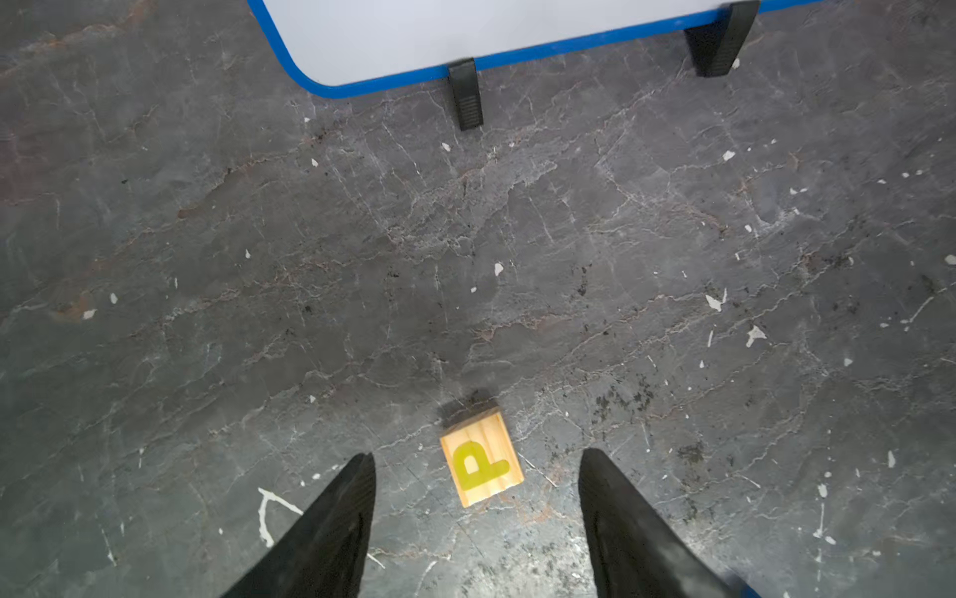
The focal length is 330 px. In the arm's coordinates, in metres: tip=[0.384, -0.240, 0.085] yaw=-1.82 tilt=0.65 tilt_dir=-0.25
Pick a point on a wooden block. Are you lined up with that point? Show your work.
Wooden block: pixel (476, 443)
Spot straight below the gripper: (476, 429)
Error right in the picture ≈ -0.001 m
Error up in the picture ≈ -0.005 m
Picture right, in the arm's axes = (cos(yaw), sin(yaw)) = (cos(-1.82), sin(-1.82)) = (-0.247, -0.969)
Picture up, in the arm's axes = (-sin(yaw), cos(yaw)) = (0.969, -0.247)
Move = error right * picture right + error up * picture up = -0.001 * (-0.247, -0.969) + (-0.005) * (0.969, -0.247) = (-0.005, 0.002) m
Goal = tip + move = (0.384, -0.240) + (-0.005, 0.002) = (0.379, -0.238) m
Length of the move = sqrt((-0.005)^2 + 0.002^2) = 0.005 m
Lined up (within 0.02 m)? 0.005 < 0.02, so yes
